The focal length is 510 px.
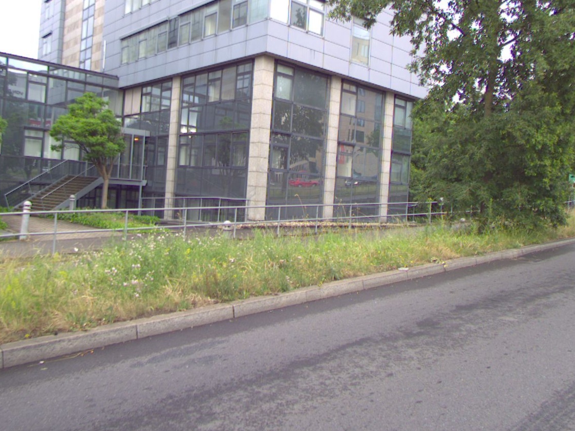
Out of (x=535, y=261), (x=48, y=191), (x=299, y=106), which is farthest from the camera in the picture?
(x=48, y=191)

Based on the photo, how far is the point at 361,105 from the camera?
1151 inches

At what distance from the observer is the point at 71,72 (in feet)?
103

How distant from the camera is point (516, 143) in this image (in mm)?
13384

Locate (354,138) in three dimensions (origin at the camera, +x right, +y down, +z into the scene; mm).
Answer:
(3707, -4142, 28936)

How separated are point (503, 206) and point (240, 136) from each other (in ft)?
50.0

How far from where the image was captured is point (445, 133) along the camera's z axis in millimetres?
15569

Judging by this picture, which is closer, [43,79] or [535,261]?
[535,261]

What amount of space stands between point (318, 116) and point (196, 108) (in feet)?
22.2

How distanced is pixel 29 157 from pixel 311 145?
57.9 feet

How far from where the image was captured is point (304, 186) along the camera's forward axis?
26.4 meters

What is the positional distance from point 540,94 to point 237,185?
1483cm

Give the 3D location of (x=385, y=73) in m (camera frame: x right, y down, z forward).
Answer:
(5.48, -7.81, 29.30)

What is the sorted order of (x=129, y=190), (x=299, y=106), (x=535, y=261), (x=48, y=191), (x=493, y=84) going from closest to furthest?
(x=535, y=261)
(x=493, y=84)
(x=299, y=106)
(x=48, y=191)
(x=129, y=190)

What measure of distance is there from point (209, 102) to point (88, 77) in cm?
1083

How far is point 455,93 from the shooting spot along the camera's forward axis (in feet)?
52.5

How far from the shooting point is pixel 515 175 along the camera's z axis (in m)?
15.1

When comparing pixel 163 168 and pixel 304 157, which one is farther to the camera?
pixel 163 168

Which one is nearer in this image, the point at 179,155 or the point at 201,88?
the point at 179,155

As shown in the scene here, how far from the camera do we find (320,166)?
27.1 metres

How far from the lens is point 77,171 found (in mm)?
32211

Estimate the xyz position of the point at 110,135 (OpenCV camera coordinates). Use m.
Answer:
(-9.94, -4.29, 27.36)

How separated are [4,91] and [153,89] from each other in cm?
919
